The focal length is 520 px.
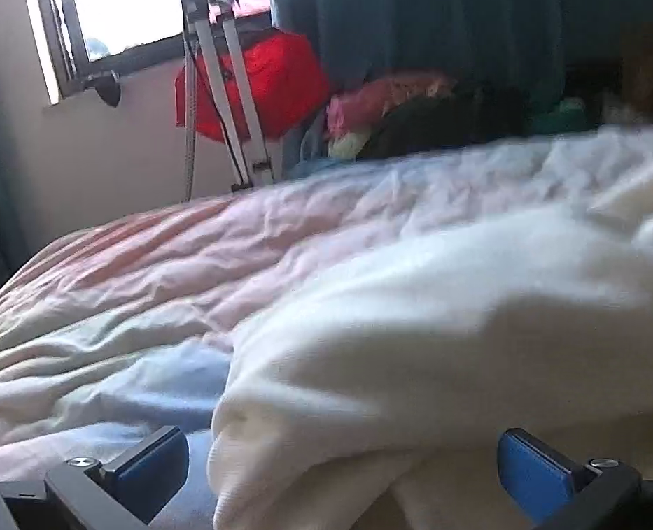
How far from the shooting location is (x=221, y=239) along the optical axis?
1.811 ft

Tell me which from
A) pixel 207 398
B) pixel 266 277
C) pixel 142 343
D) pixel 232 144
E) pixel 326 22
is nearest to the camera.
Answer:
pixel 207 398

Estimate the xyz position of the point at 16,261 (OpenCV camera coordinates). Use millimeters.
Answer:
(-1124, -33, 1657)

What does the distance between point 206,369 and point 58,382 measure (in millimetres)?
127

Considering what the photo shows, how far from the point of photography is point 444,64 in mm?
1567

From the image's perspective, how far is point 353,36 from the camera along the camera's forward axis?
1.481 m

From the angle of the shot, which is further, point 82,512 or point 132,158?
point 132,158

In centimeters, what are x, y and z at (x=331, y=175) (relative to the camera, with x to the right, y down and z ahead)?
(0.6, -11.4, 66.2)

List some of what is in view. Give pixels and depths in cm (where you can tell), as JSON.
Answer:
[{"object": "white garment", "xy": [516, 325]}, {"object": "bed", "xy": [96, 297], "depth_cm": 46.7}]

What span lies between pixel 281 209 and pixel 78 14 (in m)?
1.540

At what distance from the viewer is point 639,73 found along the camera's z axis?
1.450 meters

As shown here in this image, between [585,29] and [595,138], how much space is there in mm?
1226

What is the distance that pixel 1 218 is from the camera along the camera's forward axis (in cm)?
158.7

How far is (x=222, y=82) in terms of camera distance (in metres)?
1.069

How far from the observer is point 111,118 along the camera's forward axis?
159.0cm

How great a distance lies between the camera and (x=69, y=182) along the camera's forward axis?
5.401 ft

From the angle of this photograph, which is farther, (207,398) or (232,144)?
(232,144)

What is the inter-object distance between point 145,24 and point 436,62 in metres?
0.996
